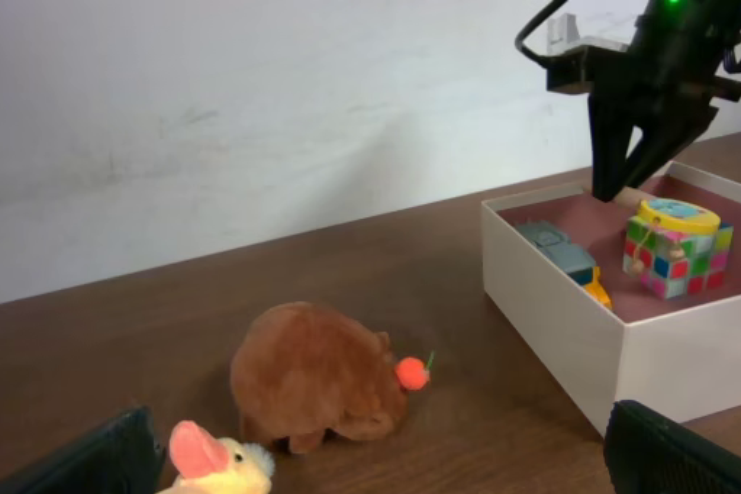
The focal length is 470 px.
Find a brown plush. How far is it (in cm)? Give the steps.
Location: (313, 364)
Edges: (233, 390), (394, 359)
Apparent size = √((394 − 233)² + (390 − 359)²) = 164 px
Actual size ≈ 10.3 cm
Distance = focal length × actual size ÷ apparent size = 470 × 10.3 ÷ 164 = 29.5 cm
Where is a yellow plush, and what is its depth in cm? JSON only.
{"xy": [219, 490], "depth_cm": 24.1}
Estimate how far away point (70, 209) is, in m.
0.535
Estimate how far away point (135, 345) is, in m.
0.448
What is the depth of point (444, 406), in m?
0.332
